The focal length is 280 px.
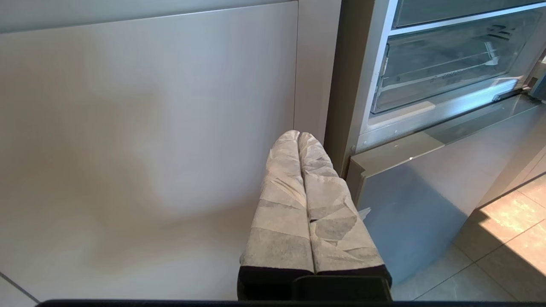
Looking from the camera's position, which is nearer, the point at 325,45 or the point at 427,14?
the point at 325,45

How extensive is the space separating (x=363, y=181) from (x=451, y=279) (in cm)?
100.2

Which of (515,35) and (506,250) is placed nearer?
(515,35)

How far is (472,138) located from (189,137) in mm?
600

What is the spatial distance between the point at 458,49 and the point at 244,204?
1.842 feet

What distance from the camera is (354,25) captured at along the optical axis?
0.396 m

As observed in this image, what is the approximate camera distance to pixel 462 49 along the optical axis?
60.2 cm

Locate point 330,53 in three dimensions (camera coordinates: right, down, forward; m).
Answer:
(0.084, -0.147, 0.402)

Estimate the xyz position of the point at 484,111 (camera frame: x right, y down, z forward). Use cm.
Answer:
(50.8, -10.3, 65.8)

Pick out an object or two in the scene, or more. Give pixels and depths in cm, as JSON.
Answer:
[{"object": "cabinet panel", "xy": [149, 128], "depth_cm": 34.3}]

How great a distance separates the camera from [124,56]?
0.285 metres

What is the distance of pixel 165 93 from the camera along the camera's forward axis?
1.069 ft

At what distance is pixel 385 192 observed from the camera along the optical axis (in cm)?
55.8

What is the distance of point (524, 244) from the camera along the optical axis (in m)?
1.280

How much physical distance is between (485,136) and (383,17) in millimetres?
444

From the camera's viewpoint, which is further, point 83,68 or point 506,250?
point 506,250

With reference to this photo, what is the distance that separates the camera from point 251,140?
1.412ft

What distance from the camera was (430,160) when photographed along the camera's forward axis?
0.572 meters
